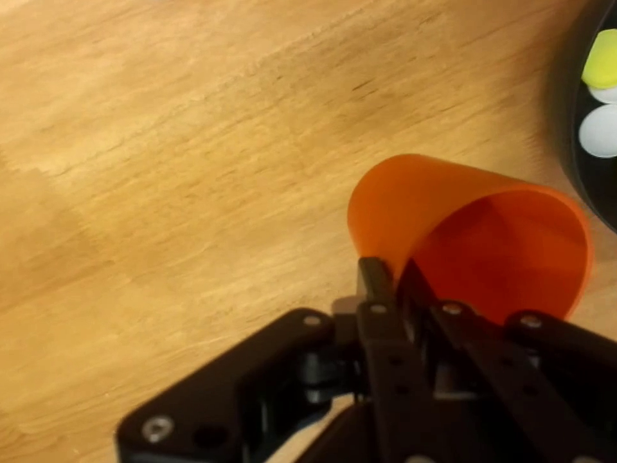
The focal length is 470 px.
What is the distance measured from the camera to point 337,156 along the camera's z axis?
29.0cm

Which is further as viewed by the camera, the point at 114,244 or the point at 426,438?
the point at 114,244

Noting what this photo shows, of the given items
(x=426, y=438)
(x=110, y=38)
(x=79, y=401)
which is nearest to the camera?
(x=426, y=438)

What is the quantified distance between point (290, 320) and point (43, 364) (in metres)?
0.30

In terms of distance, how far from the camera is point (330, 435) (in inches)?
3.41

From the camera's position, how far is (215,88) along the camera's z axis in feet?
0.89

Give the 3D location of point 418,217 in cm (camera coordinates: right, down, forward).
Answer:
(3.7, -0.5, 16.1)

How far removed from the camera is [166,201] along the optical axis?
0.30 meters

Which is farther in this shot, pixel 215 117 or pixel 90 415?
pixel 90 415

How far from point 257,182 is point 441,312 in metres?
0.19

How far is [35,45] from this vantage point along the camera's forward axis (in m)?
0.26

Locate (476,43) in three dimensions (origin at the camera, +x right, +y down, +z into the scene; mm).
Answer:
(94, -105, 266)

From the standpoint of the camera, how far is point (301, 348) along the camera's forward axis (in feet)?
0.36

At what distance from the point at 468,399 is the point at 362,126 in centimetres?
21.0

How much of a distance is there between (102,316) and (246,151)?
0.16 meters

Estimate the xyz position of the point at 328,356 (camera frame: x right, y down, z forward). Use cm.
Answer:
(0.5, 3.2, 12.0)

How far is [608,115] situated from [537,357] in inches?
8.67

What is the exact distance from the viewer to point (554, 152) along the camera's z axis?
292 mm

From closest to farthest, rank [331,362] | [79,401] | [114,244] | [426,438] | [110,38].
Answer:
1. [426,438]
2. [331,362]
3. [110,38]
4. [114,244]
5. [79,401]

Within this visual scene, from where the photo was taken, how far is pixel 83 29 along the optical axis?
0.26m

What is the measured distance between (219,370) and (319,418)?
0.04 m

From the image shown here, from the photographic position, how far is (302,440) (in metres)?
0.12

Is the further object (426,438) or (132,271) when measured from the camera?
(132,271)
